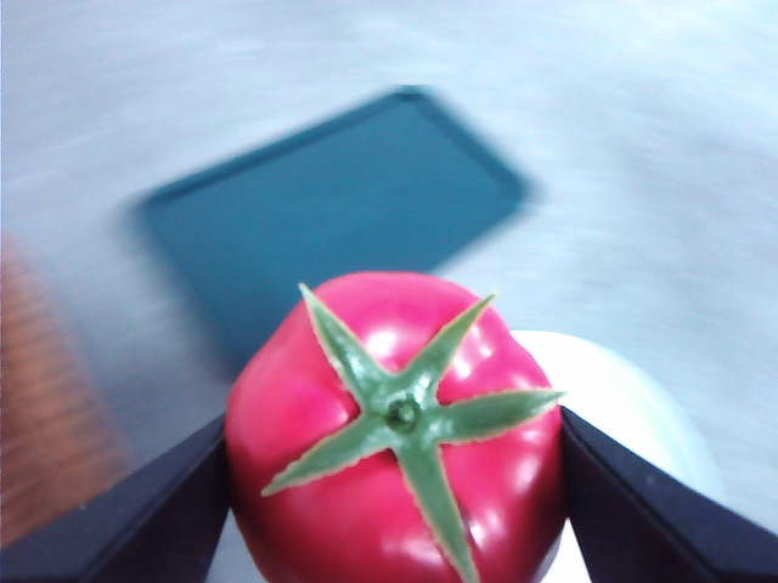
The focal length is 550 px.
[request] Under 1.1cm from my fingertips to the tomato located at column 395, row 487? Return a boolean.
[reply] False
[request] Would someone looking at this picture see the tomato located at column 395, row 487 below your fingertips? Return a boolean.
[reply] True
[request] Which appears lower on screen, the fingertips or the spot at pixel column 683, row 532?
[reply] The spot at pixel column 683, row 532
